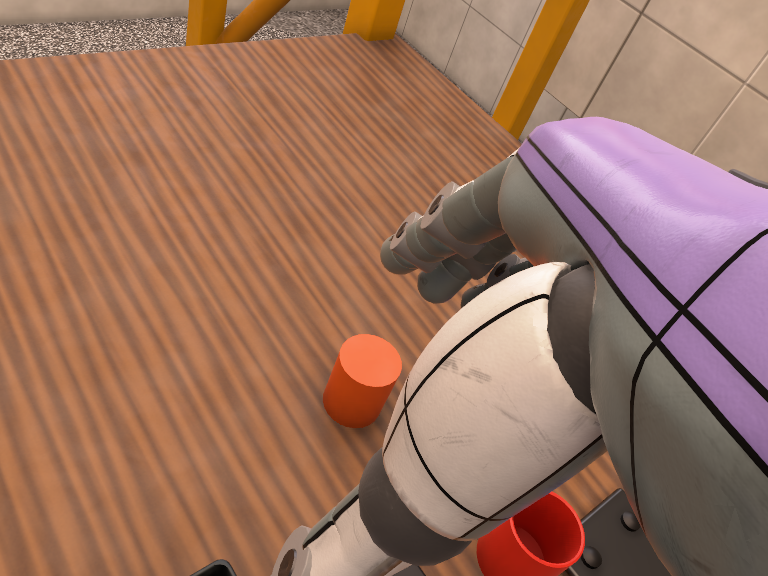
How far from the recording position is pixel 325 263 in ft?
2.120

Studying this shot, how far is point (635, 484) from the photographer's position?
0.073 m

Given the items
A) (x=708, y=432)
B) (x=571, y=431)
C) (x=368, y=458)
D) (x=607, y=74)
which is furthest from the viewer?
(x=607, y=74)

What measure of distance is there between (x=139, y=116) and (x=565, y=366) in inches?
28.57

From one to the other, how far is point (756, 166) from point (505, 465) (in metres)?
1.506

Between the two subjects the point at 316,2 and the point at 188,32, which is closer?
the point at 188,32

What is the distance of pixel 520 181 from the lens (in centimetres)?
12.2

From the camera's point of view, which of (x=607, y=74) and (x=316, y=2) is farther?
(x=316, y=2)

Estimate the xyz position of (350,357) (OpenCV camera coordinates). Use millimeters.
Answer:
(-26, 53, 498)

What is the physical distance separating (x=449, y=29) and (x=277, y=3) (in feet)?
4.356

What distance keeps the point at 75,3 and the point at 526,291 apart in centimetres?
239.7

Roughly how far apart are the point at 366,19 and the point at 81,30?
151.3 centimetres

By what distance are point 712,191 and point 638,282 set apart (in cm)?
1.8

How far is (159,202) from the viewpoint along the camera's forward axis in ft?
2.093

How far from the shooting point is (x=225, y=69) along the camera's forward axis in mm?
833

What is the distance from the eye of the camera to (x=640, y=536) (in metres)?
0.526

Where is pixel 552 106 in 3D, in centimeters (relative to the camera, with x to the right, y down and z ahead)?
(58.7, -63.2, 226.7)

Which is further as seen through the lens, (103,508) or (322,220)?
(322,220)

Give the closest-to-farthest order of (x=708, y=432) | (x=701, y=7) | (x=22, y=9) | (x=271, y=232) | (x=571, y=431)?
(x=708, y=432), (x=571, y=431), (x=271, y=232), (x=701, y=7), (x=22, y=9)

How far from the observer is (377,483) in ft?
0.367

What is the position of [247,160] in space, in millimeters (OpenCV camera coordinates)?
(-151, -141, 721)

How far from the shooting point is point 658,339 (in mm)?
69

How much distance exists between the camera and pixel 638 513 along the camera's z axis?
7.5cm
